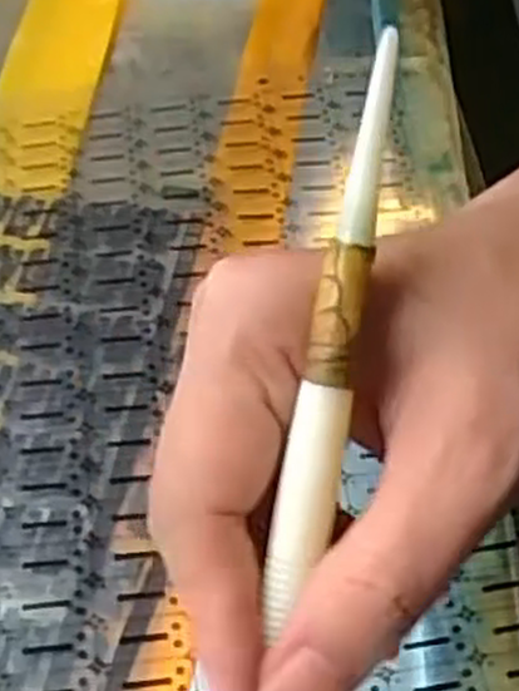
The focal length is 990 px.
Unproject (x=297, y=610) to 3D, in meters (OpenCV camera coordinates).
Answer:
(0.007, 0.047, 0.173)

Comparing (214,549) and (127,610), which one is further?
(127,610)

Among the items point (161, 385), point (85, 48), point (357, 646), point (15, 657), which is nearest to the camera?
point (357, 646)

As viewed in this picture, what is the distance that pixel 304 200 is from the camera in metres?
0.291

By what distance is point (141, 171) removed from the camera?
298 millimetres

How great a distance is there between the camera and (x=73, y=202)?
29.1 centimetres

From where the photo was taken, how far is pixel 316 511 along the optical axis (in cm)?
17.7

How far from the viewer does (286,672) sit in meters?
0.172

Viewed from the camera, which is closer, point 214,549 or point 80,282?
point 214,549

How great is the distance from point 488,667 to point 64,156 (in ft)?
0.631

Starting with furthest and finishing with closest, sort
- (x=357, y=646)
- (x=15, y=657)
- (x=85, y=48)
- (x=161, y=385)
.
(x=85, y=48) > (x=161, y=385) > (x=15, y=657) > (x=357, y=646)

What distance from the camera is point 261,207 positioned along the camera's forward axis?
28.9 centimetres

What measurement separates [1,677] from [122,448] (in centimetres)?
6.0

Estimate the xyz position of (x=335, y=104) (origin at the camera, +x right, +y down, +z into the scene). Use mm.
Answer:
(24, -75, 317)

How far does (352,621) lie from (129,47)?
9.31 inches

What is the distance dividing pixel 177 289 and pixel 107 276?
0.020m

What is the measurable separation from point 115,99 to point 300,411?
17.6 cm

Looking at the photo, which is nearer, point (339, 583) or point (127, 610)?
point (339, 583)

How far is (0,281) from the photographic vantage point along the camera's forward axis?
0.273 metres

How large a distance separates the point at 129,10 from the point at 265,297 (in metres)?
0.214

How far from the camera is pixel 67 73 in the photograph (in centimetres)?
32.9

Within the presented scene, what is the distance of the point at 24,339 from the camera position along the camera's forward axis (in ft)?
0.850

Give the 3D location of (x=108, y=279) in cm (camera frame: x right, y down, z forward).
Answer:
(-4.1, -1.8, 27.1)
